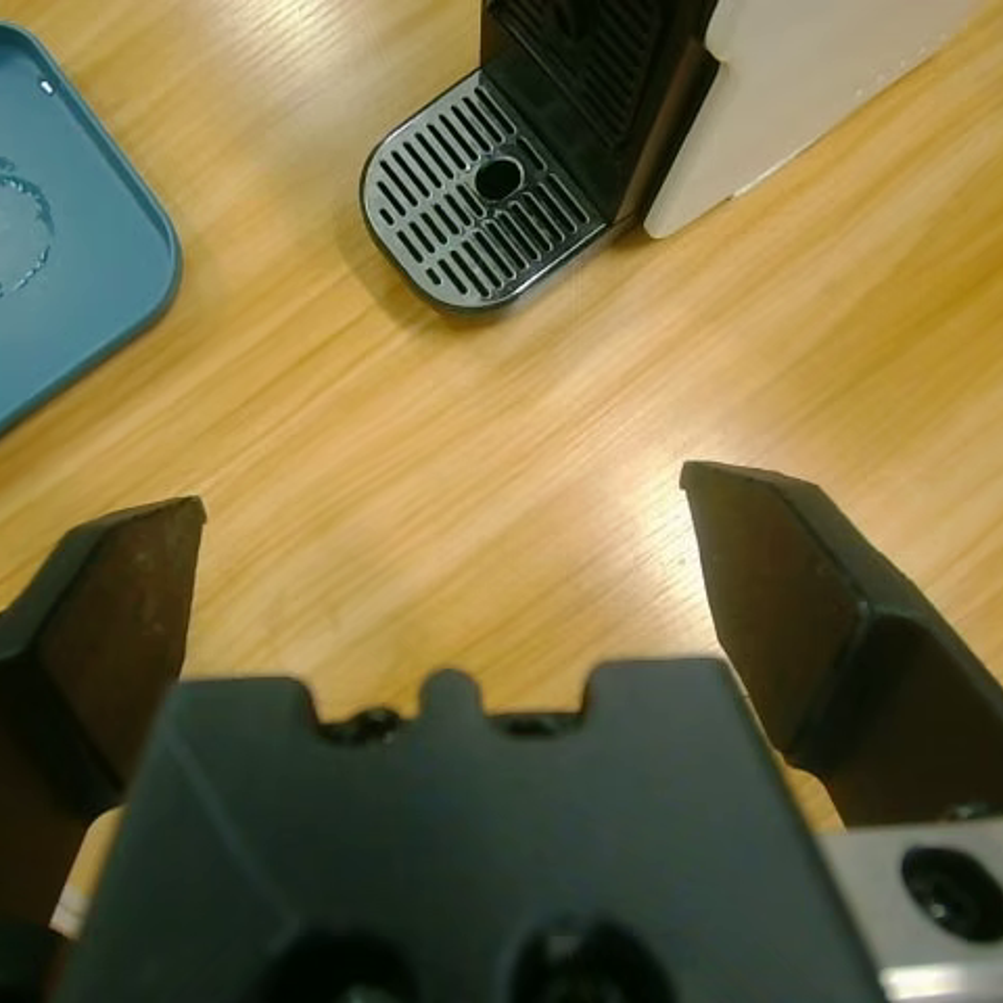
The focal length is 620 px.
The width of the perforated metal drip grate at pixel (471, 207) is 7 centimetres.
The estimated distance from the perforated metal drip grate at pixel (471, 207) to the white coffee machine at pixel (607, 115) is 6 centimetres.
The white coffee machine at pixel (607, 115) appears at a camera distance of 20 centimetres.
